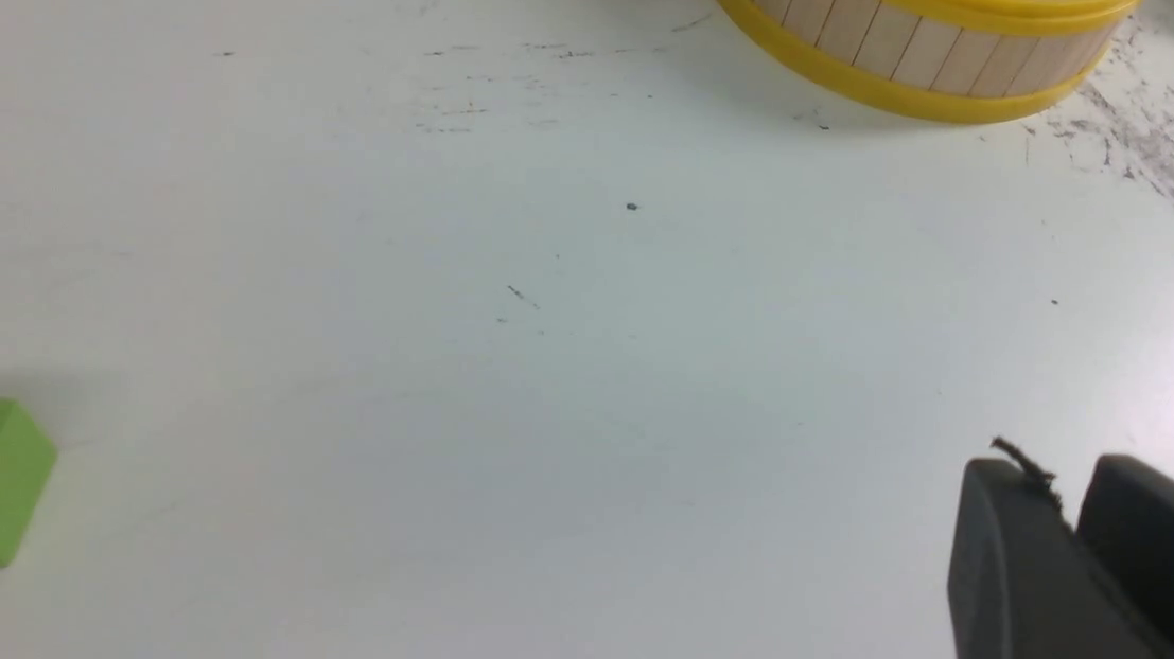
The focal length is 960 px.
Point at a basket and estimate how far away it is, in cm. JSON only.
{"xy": [940, 51], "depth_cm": 40.6}
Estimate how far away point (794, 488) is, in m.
0.32
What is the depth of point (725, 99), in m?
0.42
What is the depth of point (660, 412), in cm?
32.6
